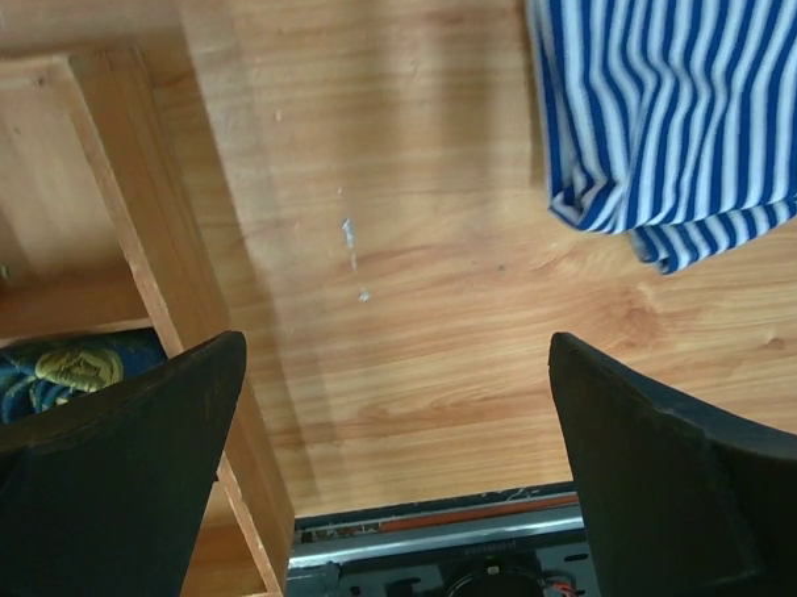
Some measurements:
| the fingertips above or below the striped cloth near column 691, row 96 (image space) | below |
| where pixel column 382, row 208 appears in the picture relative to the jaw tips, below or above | above |
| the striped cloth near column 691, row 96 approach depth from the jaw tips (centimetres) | 8.7 |
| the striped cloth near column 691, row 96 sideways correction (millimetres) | right 106 |
